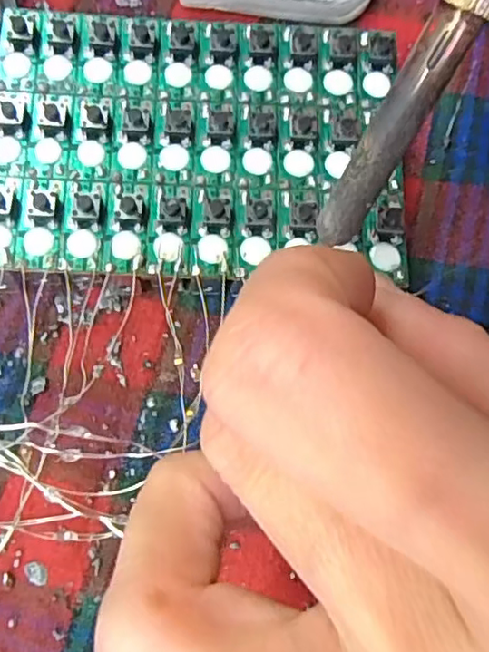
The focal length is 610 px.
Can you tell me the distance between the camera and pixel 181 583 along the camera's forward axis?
0.074 metres

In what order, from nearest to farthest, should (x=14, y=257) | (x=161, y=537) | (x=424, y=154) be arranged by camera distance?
(x=161, y=537)
(x=14, y=257)
(x=424, y=154)

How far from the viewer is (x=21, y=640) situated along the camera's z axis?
0.121 metres

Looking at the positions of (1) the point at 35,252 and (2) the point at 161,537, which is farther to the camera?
(1) the point at 35,252

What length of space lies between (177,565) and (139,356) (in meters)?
0.069

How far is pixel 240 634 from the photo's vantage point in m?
0.073

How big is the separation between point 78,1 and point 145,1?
1.8 cm

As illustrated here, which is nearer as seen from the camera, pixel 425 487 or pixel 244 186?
pixel 425 487

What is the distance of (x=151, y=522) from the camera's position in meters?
0.082

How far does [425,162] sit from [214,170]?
0.057 meters

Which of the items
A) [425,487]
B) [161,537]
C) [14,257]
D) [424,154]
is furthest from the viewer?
[424,154]

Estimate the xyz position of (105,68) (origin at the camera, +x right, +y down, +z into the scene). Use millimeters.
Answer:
(-33, -61, 144)

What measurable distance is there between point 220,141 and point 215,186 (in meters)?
0.011

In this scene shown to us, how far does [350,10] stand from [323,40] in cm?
2.1

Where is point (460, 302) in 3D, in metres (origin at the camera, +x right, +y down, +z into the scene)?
(0.050, -0.005, 0.148)

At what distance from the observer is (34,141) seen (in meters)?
0.137

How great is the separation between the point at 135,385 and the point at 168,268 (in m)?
0.028

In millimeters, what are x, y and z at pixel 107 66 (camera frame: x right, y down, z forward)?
(-33, -62, 144)

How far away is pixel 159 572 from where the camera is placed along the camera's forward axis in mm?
74

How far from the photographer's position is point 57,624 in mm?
122

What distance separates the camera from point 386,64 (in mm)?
150

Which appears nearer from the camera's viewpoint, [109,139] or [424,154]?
[109,139]

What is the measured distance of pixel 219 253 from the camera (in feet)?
0.438
